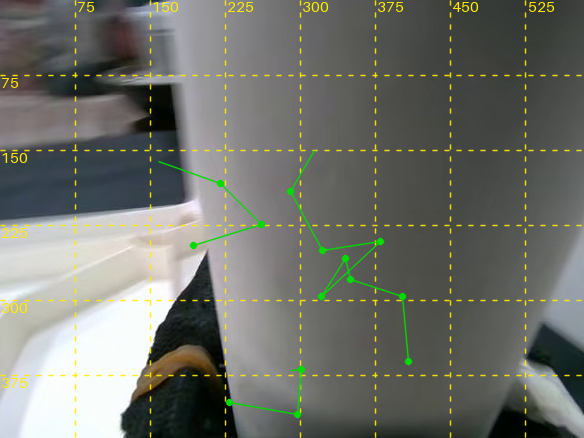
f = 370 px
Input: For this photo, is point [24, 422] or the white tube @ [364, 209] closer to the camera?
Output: white tube @ [364, 209]
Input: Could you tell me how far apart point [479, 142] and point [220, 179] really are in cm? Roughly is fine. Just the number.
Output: 3
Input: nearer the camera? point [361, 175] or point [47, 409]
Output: point [361, 175]
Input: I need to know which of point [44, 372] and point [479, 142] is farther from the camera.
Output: point [44, 372]
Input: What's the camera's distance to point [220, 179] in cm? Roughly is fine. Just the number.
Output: 5
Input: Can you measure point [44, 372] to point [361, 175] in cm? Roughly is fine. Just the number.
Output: 25
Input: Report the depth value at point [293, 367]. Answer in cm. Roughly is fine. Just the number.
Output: 6
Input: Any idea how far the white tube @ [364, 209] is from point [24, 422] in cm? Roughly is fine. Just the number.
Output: 23
